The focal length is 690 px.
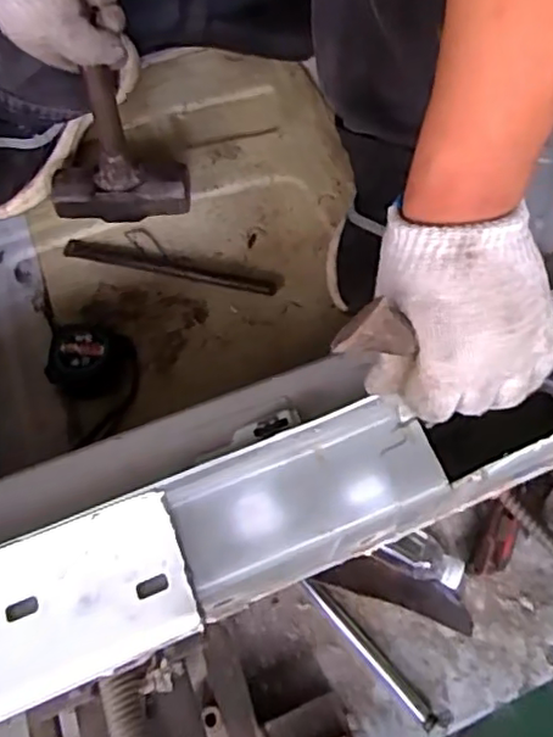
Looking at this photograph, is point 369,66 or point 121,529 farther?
point 369,66

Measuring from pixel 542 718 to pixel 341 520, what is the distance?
1.079 metres

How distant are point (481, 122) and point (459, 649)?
0.703 meters

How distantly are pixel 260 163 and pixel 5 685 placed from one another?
1.684ft

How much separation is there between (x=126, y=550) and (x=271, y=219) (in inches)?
14.57

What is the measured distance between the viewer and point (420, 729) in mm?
843

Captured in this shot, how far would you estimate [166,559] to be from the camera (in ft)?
1.519

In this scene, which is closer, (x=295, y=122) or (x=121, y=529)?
(x=121, y=529)

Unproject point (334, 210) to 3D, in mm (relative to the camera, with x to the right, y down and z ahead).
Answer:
(59, -166, 686)

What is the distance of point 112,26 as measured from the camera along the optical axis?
1.631ft

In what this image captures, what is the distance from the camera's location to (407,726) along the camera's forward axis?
0.842 metres

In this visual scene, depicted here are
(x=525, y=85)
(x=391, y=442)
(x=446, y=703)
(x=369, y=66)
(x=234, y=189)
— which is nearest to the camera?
(x=525, y=85)

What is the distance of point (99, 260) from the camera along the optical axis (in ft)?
2.282

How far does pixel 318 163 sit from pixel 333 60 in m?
0.158

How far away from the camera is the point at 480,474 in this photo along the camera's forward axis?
49.3 cm

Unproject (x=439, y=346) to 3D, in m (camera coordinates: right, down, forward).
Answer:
(0.085, -0.015, 0.365)

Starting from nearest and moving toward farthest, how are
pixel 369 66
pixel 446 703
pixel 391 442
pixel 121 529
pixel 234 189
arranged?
pixel 121 529 → pixel 391 442 → pixel 369 66 → pixel 234 189 → pixel 446 703

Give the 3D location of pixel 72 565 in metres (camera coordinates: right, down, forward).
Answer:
(-0.125, 0.114, 0.451)

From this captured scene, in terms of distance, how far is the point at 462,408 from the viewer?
0.403 metres

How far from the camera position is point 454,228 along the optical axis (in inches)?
13.77

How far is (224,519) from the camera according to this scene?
18.91 inches

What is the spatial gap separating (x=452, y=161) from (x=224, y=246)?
390 mm

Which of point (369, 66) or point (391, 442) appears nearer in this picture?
point (391, 442)
